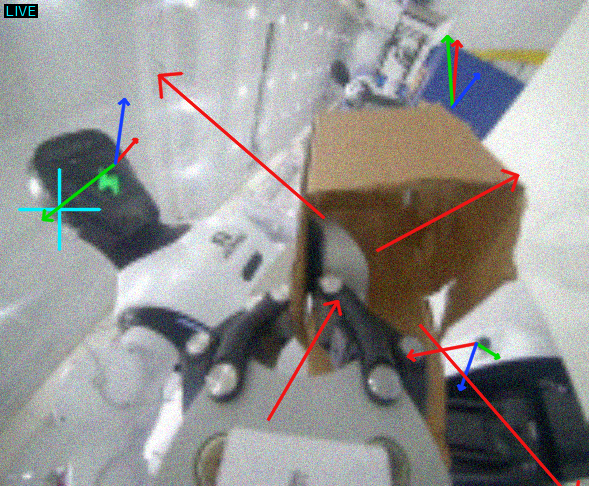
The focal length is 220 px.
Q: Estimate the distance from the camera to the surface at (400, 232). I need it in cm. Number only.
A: 16.7
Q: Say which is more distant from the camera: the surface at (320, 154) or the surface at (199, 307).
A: surface at (199, 307)
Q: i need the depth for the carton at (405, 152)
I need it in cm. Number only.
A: 9.7
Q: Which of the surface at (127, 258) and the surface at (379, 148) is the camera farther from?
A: surface at (127, 258)
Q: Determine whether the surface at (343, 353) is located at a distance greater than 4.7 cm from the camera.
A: Yes.
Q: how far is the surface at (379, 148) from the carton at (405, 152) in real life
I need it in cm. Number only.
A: 1.1
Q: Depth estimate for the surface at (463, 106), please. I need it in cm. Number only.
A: 106.8
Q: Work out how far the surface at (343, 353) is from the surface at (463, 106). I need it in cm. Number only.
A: 142.6
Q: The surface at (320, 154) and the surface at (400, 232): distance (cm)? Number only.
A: 9.8
